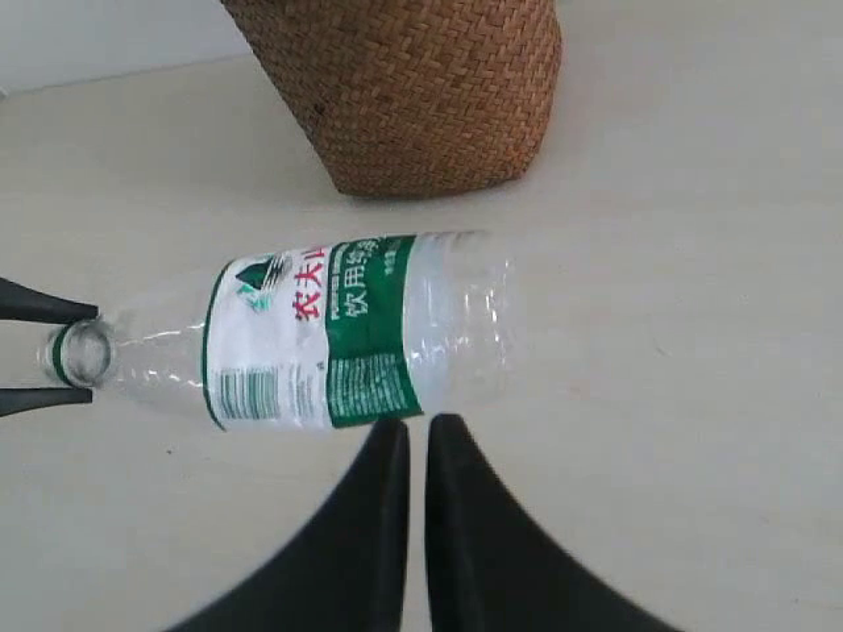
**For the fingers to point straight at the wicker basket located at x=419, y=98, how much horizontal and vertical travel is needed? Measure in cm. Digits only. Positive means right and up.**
[0.4, 4.2]

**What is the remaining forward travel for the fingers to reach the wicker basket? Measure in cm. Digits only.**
32.2

